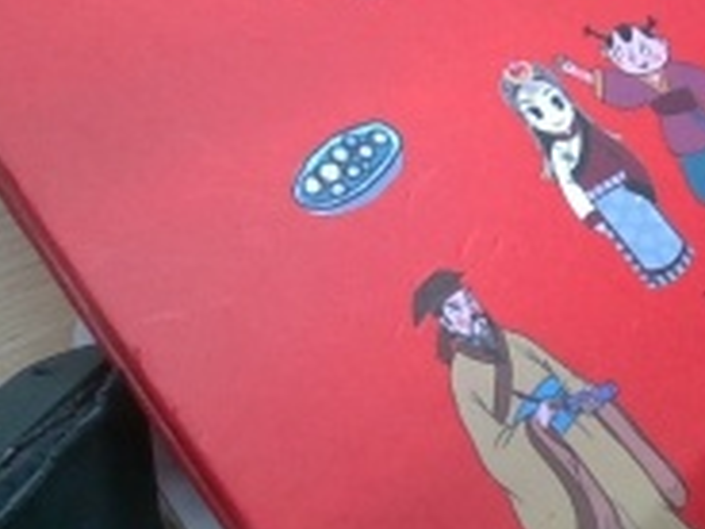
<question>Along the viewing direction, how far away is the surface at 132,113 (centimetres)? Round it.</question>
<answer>9 cm</answer>
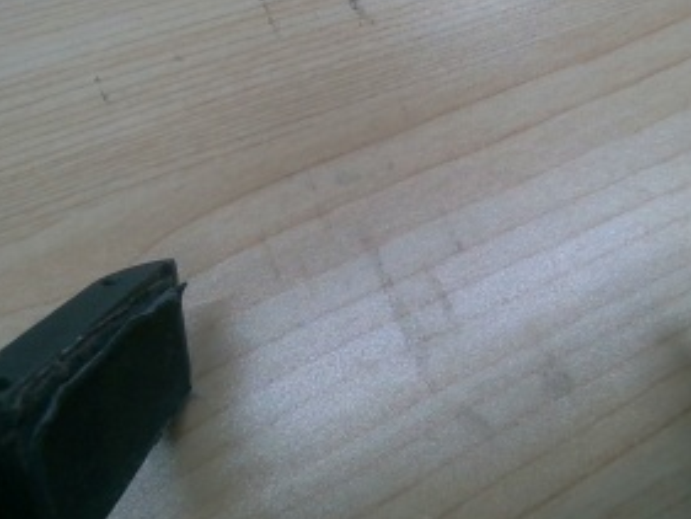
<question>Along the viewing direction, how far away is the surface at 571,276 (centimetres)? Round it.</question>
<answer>10 cm</answer>
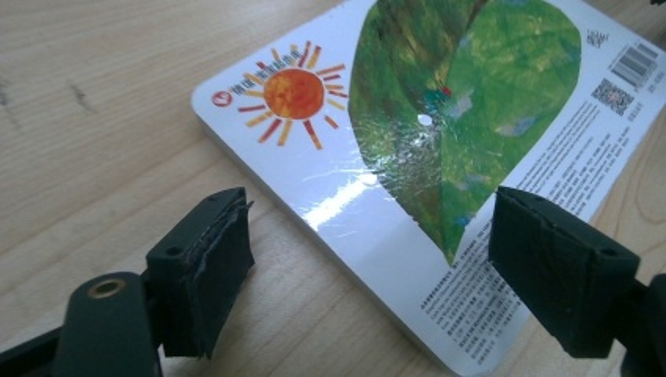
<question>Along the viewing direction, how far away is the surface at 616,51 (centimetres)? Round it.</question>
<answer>16 cm</answer>
